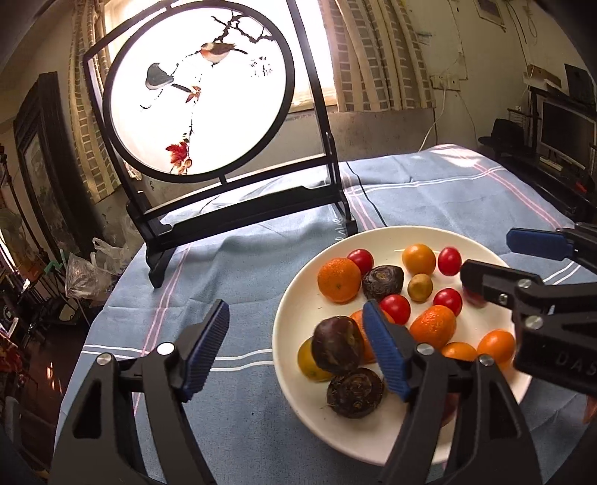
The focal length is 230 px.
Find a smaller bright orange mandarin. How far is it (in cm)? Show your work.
Pixel: (338, 277)
Edges: (324, 264), (355, 295)
Apparent size = √((355 − 324)² + (295 − 264)²) = 44 px
Physical size ≈ 4.4 cm
Distance = focal length × physical size / apparent size = 230 × 4.4 / 44 = 23.0 cm
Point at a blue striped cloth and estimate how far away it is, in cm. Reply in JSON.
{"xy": [252, 438], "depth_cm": 13.8}
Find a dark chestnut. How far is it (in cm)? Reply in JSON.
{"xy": [336, 346], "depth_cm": 13.5}
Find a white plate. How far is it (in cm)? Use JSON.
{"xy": [305, 400], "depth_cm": 14.1}
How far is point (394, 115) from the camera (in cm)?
86.2
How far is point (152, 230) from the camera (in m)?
0.362
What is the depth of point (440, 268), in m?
0.205
